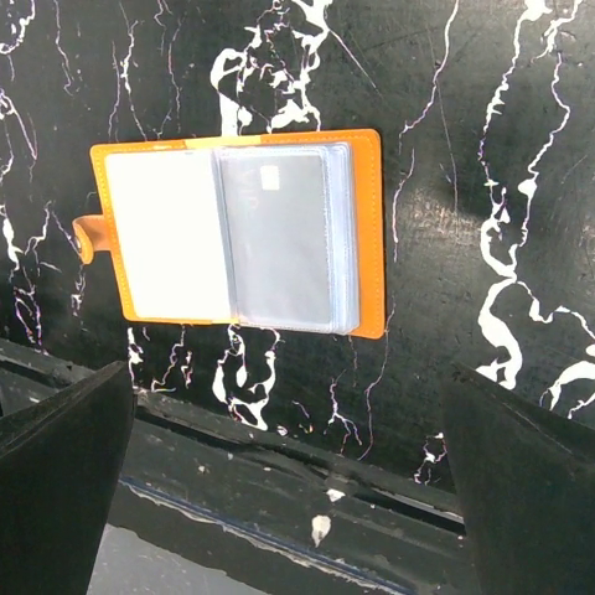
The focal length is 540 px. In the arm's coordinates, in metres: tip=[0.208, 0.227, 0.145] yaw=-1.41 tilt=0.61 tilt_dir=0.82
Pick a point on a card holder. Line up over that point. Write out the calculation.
Card holder: at (237, 228)
Where the gripper would land: (389, 245)
Error right in the image ≈ -0.075 m
Error up in the image ≈ 0.003 m
Image right, in the arm's axes = (cos(yaw), sin(yaw)) = (cos(-1.41), sin(-1.41)) = (0.160, -0.987)
Image up, in the arm's axes = (-sin(yaw), cos(yaw)) = (0.987, 0.160)
Move = error right × image right + error up × image up = -0.075 × (0.160, -0.987) + 0.003 × (0.987, 0.160) = (-0.009, 0.075) m
Target = tip + move = (0.208, 0.227) + (-0.009, 0.075) = (0.199, 0.302) m
Length of the move = √((-0.009)² + 0.075²) = 0.076 m
Lined up to begin with (within 0.02 m)? 0.076 ≥ 0.02, so no
